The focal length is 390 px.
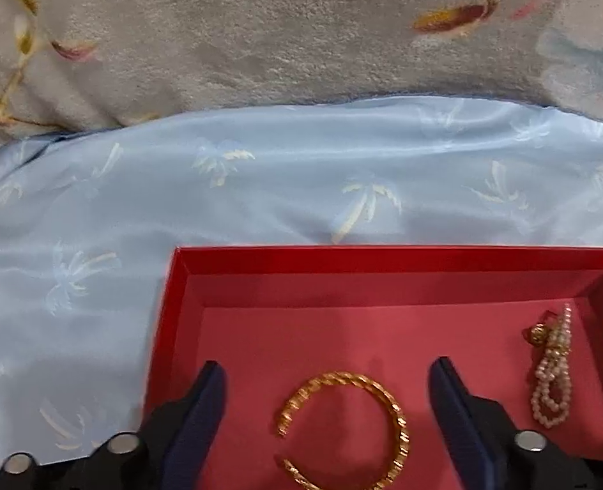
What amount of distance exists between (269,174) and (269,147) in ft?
0.076

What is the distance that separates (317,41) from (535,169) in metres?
0.167

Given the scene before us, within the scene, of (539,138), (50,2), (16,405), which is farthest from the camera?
(539,138)

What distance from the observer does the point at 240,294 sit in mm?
188

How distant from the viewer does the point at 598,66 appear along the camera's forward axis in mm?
210

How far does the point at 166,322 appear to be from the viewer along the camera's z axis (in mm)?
146

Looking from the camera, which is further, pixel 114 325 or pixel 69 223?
pixel 69 223

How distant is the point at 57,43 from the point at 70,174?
97 mm

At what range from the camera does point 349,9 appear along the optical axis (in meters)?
0.211

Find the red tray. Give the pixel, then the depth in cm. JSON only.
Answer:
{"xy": [388, 258], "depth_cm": 16.8}

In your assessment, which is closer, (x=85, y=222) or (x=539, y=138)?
(x=85, y=222)

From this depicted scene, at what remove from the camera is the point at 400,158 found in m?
0.240

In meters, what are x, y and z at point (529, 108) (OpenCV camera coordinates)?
(0.170, -0.105, 0.247)

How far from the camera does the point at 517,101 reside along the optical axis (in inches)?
9.85

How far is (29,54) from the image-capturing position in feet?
0.703

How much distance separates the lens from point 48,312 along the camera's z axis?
0.615 ft

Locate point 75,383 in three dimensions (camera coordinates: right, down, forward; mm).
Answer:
(-119, 70, 171)

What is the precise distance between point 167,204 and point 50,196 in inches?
3.60
